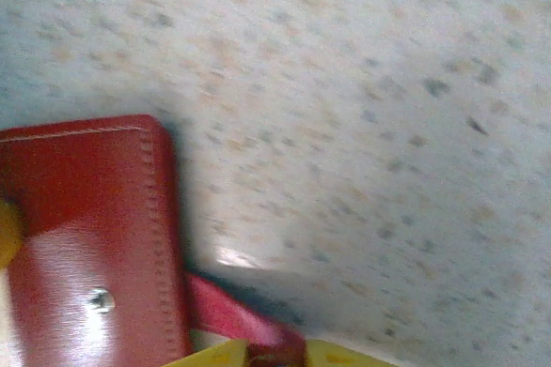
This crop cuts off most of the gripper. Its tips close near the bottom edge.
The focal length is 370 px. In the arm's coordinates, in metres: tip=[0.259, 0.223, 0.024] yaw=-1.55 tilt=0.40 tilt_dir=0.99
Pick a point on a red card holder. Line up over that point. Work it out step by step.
Red card holder: pixel (97, 282)
Spot straight below the gripper: (276, 358)
Gap right in the image ≈ -0.062 m
Gap up in the image ≈ 0.011 m
Image right, in the arm's axes = (cos(yaw), sin(yaw)) = (cos(-1.55), sin(-1.55)) = (0.021, -1.000)
Image up, in the arm's axes = (-sin(yaw), cos(yaw)) = (1.000, 0.021)
Move = gap right · image right + gap up · image up = -0.062 · (0.021, -1.000) + 0.011 · (1.000, 0.021) = (0.010, 0.062) m
Goal = tip + move = (0.259, 0.223) + (0.010, 0.062) = (0.269, 0.285) m
Length of the move = √(0.010² + 0.062²) = 0.063 m
Lined up to begin with (within 0.02 m)? 0.063 ≥ 0.02, so no
